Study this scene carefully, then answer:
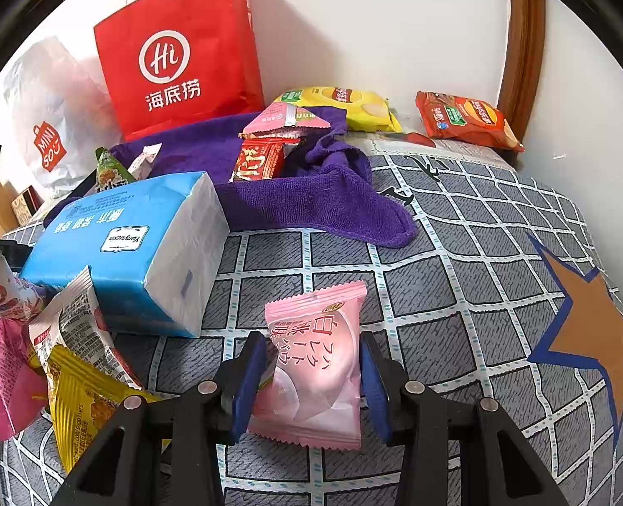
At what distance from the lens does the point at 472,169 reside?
23.7cm

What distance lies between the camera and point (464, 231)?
170 millimetres

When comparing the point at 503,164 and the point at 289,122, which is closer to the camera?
the point at 289,122

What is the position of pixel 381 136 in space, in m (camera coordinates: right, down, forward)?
(0.095, -0.161, 0.317)

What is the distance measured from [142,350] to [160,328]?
0.084 feet

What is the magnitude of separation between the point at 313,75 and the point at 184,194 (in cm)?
36.8

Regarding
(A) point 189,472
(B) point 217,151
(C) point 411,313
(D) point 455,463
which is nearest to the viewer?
(A) point 189,472

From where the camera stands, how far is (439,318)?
0.12 meters

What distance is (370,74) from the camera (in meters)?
0.36

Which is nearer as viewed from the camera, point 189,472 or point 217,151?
point 189,472

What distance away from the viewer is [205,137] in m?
0.31

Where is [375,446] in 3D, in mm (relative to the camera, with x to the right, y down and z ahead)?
(27, 81, 84)

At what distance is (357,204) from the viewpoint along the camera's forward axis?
0.524 feet

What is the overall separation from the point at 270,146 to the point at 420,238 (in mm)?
141

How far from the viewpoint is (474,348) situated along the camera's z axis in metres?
0.10

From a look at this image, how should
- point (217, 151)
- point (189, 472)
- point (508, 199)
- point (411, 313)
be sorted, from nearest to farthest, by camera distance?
point (189, 472) < point (411, 313) < point (508, 199) < point (217, 151)

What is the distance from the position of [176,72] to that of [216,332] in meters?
0.35

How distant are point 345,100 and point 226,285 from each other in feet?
1.03

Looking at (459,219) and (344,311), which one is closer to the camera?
(344,311)

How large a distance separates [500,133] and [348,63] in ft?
0.92

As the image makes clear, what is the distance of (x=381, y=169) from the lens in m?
0.23

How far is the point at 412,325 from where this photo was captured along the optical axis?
12.1 cm

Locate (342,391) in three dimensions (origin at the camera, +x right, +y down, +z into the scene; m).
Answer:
(0.012, 0.054, 0.090)
